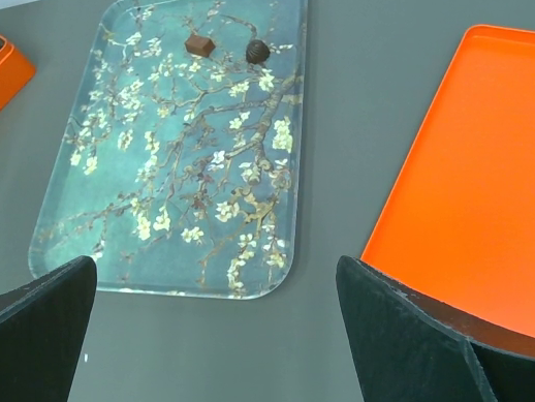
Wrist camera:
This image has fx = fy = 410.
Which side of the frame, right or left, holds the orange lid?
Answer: right
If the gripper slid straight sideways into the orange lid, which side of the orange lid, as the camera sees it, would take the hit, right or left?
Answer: left
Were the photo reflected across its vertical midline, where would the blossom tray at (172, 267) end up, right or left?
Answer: right
